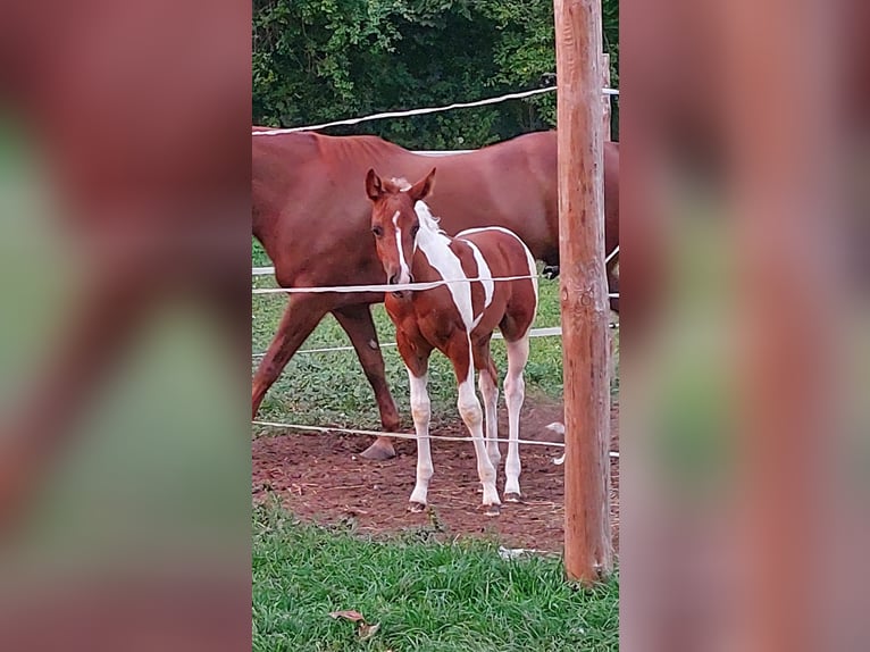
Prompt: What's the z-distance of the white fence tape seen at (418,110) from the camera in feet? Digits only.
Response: 16.7

